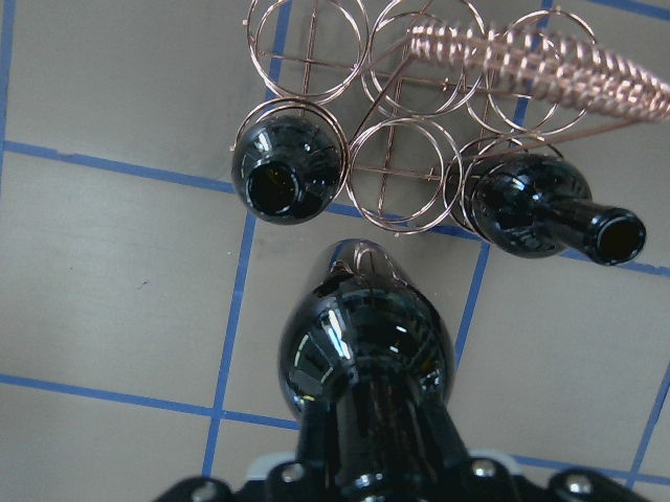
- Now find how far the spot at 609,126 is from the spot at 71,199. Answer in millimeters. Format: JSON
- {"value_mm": 528}
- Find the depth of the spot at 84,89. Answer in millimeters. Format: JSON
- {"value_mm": 448}
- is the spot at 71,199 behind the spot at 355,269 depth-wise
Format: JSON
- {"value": true}
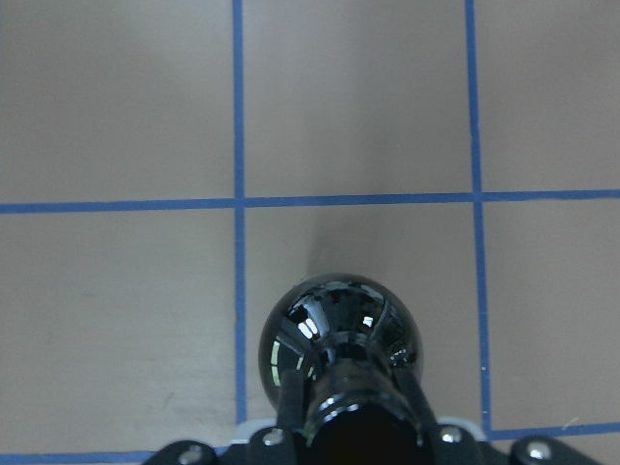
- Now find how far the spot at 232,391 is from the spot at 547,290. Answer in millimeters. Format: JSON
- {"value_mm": 333}
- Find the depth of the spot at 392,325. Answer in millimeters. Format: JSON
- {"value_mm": 181}
